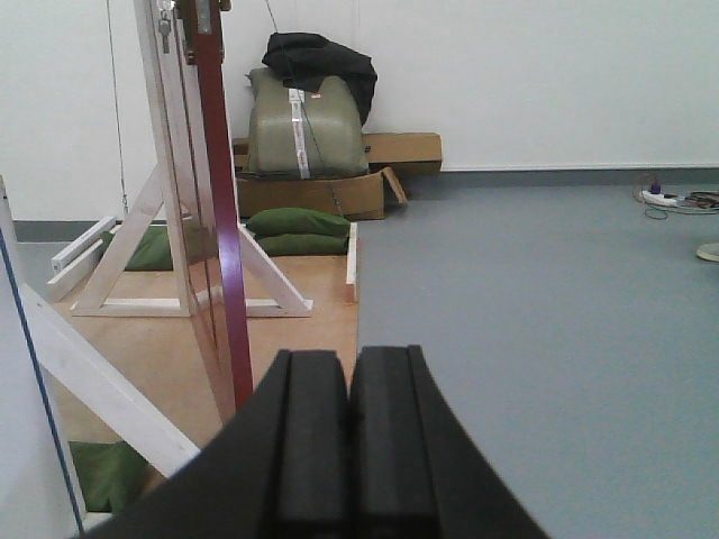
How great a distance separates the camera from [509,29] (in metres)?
3.072

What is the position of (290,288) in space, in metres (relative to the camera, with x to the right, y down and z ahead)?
(-0.197, 0.152, 1.954)

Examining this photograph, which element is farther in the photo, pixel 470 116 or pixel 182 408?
pixel 470 116

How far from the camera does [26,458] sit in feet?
3.120

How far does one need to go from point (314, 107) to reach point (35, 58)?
50.30 inches

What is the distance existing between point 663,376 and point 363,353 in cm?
182.4

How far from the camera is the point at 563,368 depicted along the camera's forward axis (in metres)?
1.694

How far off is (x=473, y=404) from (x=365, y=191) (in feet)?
5.025

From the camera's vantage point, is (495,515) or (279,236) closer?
(495,515)

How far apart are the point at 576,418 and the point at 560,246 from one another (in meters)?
1.224

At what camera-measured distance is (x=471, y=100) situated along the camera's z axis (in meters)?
3.239

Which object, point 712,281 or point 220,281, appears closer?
point 220,281

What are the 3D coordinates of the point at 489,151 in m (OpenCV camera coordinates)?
(0.867, -0.571, 3.367)

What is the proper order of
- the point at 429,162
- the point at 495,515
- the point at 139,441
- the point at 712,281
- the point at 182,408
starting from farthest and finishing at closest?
the point at 429,162 → the point at 712,281 → the point at 182,408 → the point at 139,441 → the point at 495,515

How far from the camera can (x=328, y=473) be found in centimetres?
8.8

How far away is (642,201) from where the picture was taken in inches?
123.06

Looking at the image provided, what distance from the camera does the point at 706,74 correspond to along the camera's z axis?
10.283 ft

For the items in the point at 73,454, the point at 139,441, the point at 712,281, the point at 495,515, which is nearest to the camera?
the point at 495,515

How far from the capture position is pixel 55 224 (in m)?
2.765

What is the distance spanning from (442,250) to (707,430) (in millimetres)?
1304

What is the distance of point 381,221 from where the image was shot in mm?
2928

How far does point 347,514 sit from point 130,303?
2.118 meters

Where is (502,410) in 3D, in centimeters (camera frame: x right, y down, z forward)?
(42.9, 45.3, 152.7)
